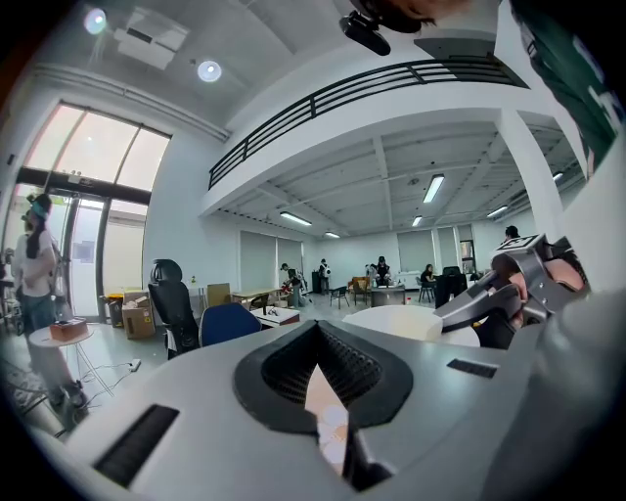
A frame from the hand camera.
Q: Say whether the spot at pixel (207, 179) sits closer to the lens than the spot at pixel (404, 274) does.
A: Yes.
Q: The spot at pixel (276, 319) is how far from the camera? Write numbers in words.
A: One hundred fifty-seven centimetres.
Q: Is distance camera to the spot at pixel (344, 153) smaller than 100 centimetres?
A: No.
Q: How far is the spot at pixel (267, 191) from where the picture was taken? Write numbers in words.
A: Two hundred thirty-four centimetres.
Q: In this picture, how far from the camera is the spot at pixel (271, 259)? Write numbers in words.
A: Four hundred seventy-six centimetres.
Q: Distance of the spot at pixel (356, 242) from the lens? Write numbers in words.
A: Five hundred forty-four centimetres.
